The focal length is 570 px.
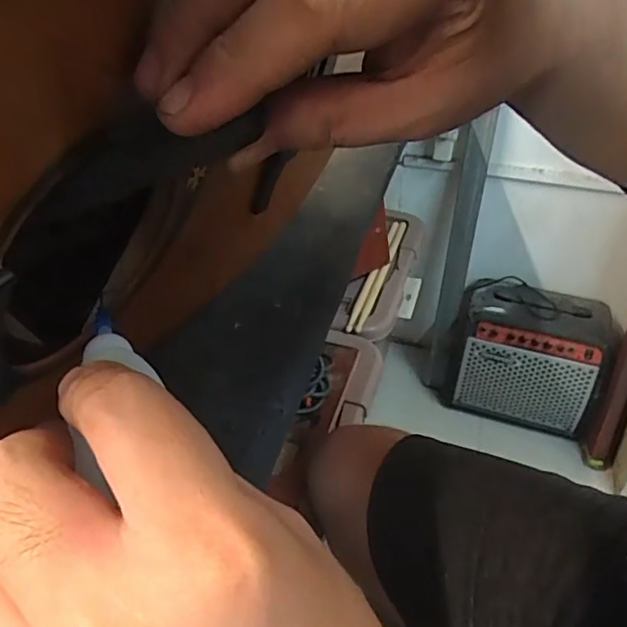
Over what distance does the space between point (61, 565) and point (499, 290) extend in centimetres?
128.4

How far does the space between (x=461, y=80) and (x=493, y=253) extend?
1.152m

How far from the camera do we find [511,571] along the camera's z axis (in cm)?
46.3

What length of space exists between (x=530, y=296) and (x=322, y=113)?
1.234 meters

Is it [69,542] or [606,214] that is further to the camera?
[606,214]

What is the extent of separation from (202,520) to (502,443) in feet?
4.426

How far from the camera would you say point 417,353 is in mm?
1500

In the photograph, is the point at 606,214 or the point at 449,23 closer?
the point at 449,23

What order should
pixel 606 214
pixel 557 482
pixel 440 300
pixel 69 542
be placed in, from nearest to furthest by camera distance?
pixel 69 542
pixel 557 482
pixel 606 214
pixel 440 300

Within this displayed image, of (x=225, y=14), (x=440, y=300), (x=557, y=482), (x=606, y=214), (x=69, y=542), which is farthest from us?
(x=440, y=300)

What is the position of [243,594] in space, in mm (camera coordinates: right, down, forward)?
(-13, 53, 108)

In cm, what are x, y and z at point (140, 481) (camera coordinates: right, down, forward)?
(-3.7, 3.6, 12.1)

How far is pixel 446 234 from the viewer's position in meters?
1.200

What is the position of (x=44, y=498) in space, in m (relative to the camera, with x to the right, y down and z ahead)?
(-0.057, 0.040, 0.122)

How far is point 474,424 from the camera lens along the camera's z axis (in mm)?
1354

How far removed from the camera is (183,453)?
12.4 cm

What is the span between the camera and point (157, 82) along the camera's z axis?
0.516ft

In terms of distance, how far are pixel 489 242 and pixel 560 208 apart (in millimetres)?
160

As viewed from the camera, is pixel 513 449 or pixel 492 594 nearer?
pixel 492 594

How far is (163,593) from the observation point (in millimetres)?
107

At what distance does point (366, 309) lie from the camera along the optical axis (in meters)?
1.028

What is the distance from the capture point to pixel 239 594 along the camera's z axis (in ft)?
0.353

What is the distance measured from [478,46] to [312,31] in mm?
60
